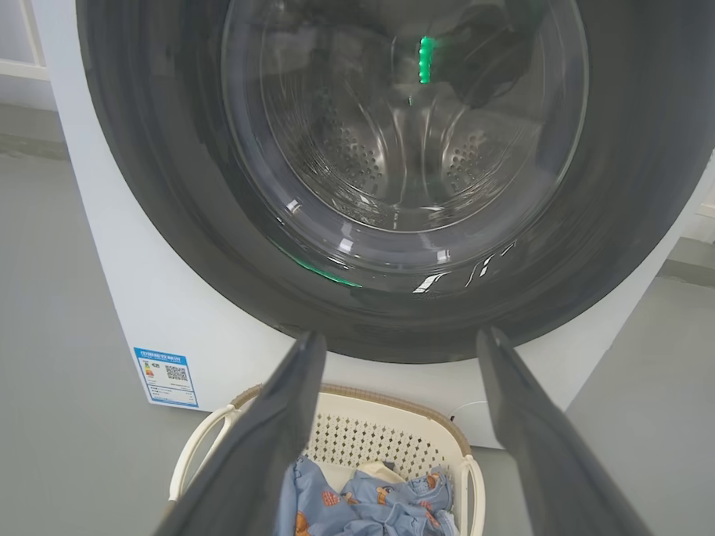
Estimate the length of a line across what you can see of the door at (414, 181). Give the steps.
Actual span ≈ 46.1 cm
Edges: (126, 181), (697, 181)
Apparent span = 697 - 126 = 571 px
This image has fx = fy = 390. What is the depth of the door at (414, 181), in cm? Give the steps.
Depth = focal length * actual span / apparent span = 390 * 46.1 / 571 = 31.5 cm
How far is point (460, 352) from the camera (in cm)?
41.2
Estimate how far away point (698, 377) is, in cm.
84.0
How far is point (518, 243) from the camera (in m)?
0.376
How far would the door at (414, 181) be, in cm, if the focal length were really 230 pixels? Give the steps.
Depth = focal length * actual span / apparent span = 230 * 46.1 / 571 = 18.6 cm
